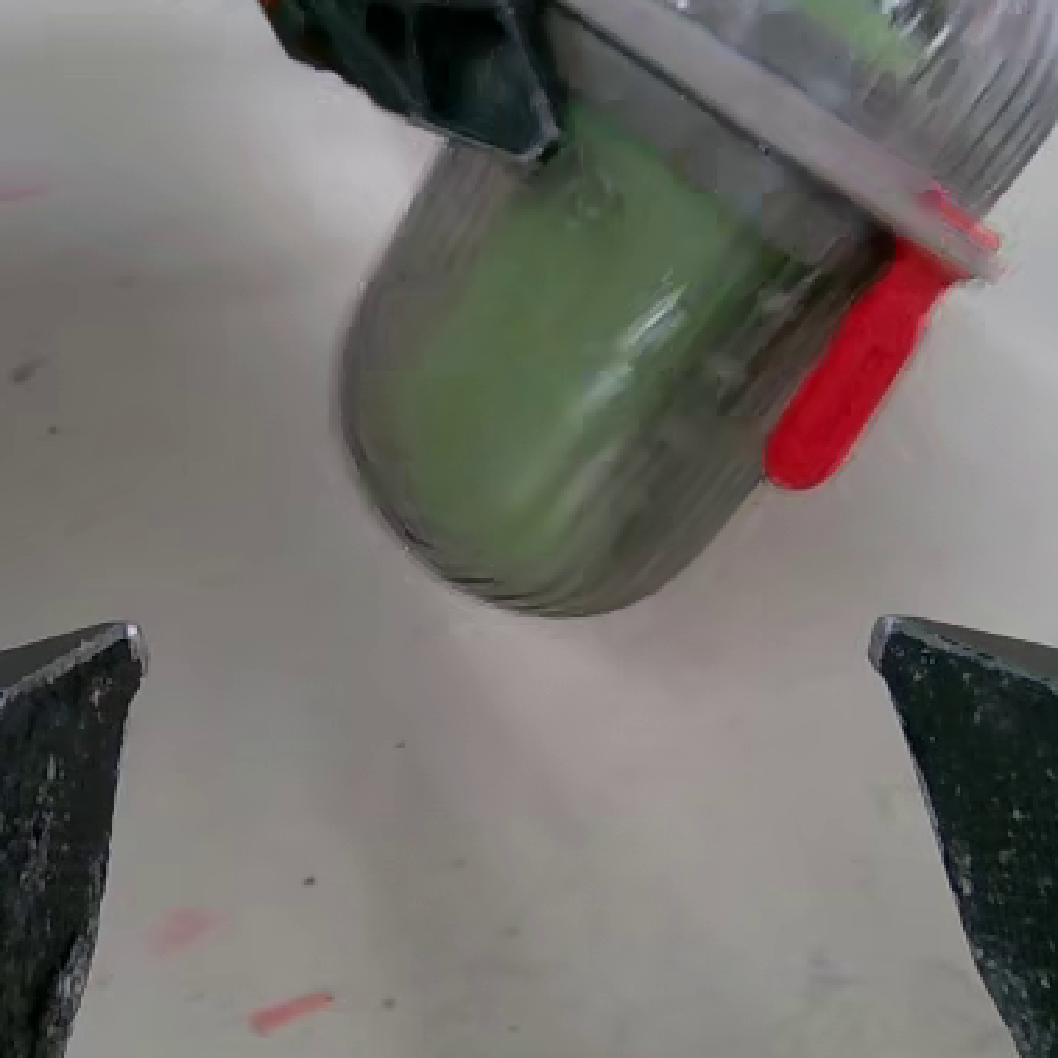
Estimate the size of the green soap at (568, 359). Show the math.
Real size: about 5.6 cm
Opposite edges: (444, 549), (685, 183)
Size in the image = sqrt((685 - 444)^2 + (549 - 183)^2) = 438 px
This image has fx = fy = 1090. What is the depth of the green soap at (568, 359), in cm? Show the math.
Distance = focal length * real size / size in the image = 1090 * 5.6 / 438 = 13.9 cm
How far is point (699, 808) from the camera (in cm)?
16.6
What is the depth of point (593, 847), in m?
0.162
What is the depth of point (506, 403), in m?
0.143
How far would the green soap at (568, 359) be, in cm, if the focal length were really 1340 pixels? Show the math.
Distance = focal length * real size / size in the image = 1340 * 5.6 / 438 = 17.1 cm
